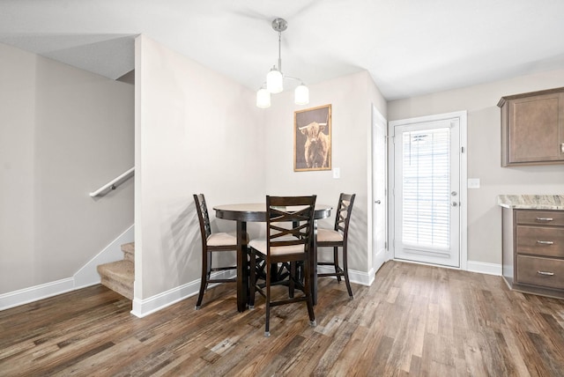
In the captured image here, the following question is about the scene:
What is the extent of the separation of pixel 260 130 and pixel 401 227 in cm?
243

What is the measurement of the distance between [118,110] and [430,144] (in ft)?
13.2

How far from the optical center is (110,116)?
9.97ft

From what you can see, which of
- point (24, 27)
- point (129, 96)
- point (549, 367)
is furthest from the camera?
point (129, 96)

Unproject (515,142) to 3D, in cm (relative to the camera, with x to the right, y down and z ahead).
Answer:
(256, -51, 283)

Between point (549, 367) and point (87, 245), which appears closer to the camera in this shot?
point (549, 367)

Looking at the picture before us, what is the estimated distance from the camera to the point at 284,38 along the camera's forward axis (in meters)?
2.23

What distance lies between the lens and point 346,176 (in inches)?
117

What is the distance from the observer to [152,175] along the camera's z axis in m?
2.23

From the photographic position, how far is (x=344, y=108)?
2992mm

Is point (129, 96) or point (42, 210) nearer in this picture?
point (42, 210)

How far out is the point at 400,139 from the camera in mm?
3707

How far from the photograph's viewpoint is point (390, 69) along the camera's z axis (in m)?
2.82

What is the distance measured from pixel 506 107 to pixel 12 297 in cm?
532

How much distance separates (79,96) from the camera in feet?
9.11

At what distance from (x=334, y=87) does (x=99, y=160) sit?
2.84 metres

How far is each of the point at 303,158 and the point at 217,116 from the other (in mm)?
1150

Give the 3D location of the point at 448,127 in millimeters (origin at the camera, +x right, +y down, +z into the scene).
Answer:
(2184, -805, 3398)

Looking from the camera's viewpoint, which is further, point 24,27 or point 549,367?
point 24,27

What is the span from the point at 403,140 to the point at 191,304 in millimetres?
3366

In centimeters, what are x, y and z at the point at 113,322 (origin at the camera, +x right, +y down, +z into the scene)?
(-132, 105, 203)

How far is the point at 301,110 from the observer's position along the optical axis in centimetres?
328

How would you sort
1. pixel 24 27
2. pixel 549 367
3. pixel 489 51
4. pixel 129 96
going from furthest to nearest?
1. pixel 129 96
2. pixel 489 51
3. pixel 24 27
4. pixel 549 367
